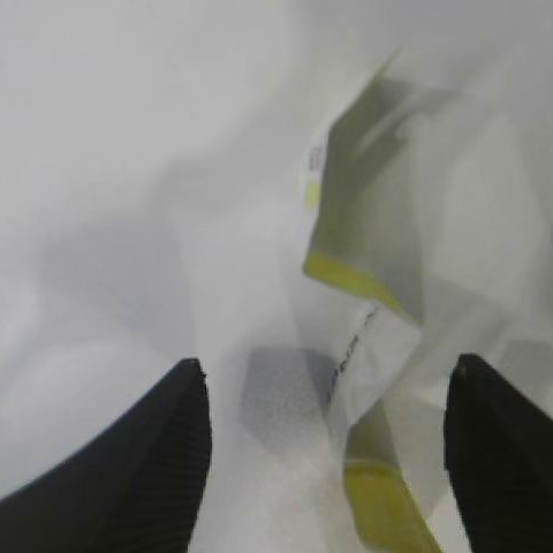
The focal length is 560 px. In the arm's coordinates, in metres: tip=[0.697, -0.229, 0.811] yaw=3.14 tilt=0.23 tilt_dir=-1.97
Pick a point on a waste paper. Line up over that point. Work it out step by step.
Waste paper: pixel (364, 347)
Going straight down, the gripper lands at: (318, 346)
Error right in the image ≈ 0.011 m
Error up in the image ≈ -0.001 m
Image right, in the arm's axes = (cos(yaw), sin(yaw)) = (cos(3.14), sin(3.14)) = (-1.000, 0.002)
Image up, in the arm's axes = (-sin(yaw), cos(yaw)) = (-0.002, -1.000)
Move = error right * image right + error up * image up = 0.011 * (-1.000, 0.002) + (-0.001) * (-0.002, -1.000) = (-0.011, 0.001) m
Goal = tip + move = (0.697, -0.229) + (-0.011, 0.001) = (0.686, -0.228) m
Length of the move = sqrt((-0.011)^2 + 0.001^2) = 0.011 m
Already lined up (within 0.02 m)? 0.011 < 0.02, so yes
